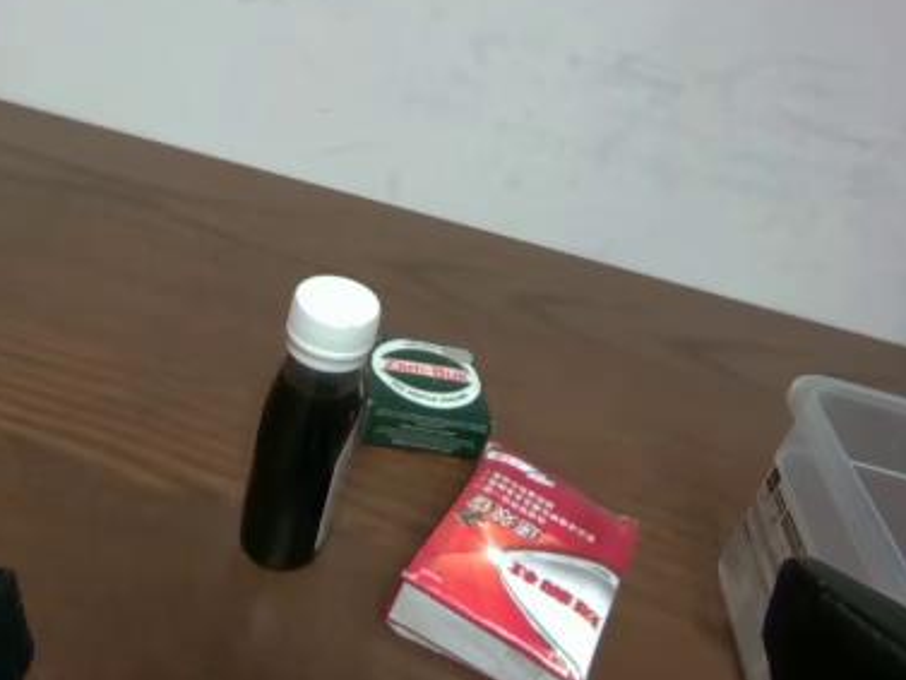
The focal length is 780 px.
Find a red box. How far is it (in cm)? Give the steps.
Location: (503, 601)
Edge pixels: (435, 528), (602, 627)
Apparent size = √((602 - 435)² + (627 - 528)²) = 194 px
Real size ≈ 6.7 cm
Depth = focal length · real size / apparent size = 780 · 6.7 / 194 = 26.9 cm
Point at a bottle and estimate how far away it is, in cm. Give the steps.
Location: (311, 416)
Edge pixels: (262, 412), (360, 436)
Apparent size = √((360 - 262)² + (436 - 412)²) = 101 px
Real size ≈ 3.6 cm
Depth = focal length · real size / apparent size = 780 · 3.6 / 101 = 27.8 cm
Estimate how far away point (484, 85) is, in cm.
56.8
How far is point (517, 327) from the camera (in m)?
0.51
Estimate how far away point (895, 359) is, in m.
0.60
